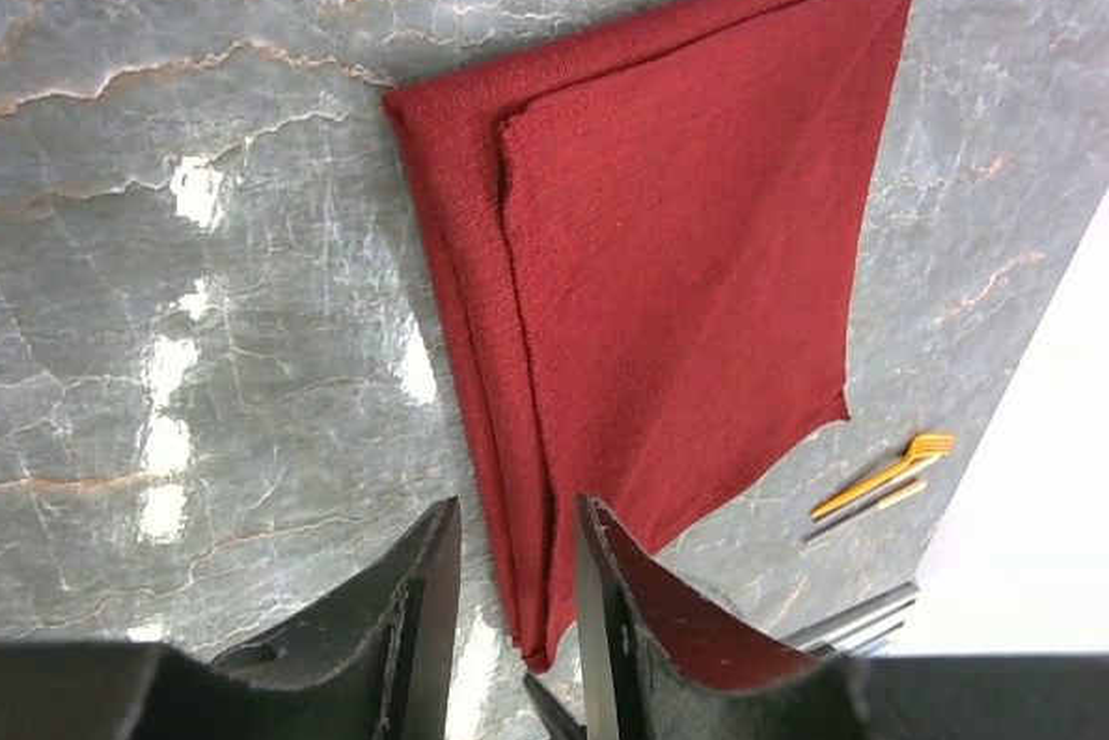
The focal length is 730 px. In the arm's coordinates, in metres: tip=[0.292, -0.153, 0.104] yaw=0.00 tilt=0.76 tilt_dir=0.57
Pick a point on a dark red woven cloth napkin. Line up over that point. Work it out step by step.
Dark red woven cloth napkin: at (643, 187)
Spot straight below the gripper: (314, 365)
Error right in the image ~ 0.126 m
Error up in the image ~ 0.036 m
Image right, in the arm's axes = (cos(yaw), sin(yaw)) = (cos(0.00), sin(0.00)) = (1.000, 0.000)
Image up, in the arm's axes = (-sin(yaw), cos(yaw)) = (0.000, 1.000)
Move = error right * image right + error up * image up = 0.126 * (1.000, 0.000) + 0.036 * (0.000, 1.000) = (0.126, 0.036) m
Goal = tip + move = (0.292, -0.153) + (0.126, 0.036) = (0.418, -0.117) m
Distance to move = sqrt(0.126**2 + 0.036**2) = 0.131 m
Already lined up (within 0.02 m)? 0.131 >= 0.02, so no
